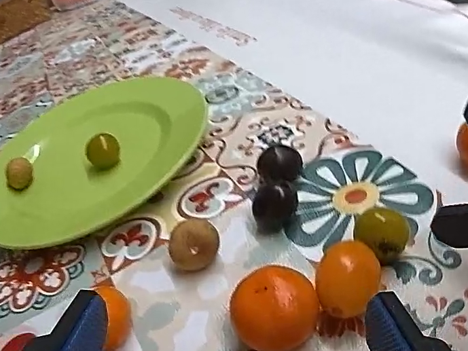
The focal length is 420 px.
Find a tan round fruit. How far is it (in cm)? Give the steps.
Location: (193, 242)
Edges: (193, 218), (193, 271)
Size in pixels = 271 - 218 = 53 px
True size ≈ 2.8 cm
Depth = focal length · true size / size in pixels = 420 · 2.8 / 53 = 22.2 cm
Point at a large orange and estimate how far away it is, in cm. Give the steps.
Location: (272, 306)
Edges: (232, 323), (316, 295)
Size in pixels = √((316 - 232)² + (323 - 295)²) = 89 px
True size ≈ 3.8 cm
Depth = focal length · true size / size in pixels = 420 · 3.8 / 89 = 17.9 cm
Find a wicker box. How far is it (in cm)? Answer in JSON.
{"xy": [27, 9], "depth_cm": 89.3}
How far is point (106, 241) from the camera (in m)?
0.267
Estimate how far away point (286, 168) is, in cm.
25.9
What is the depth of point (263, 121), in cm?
33.2
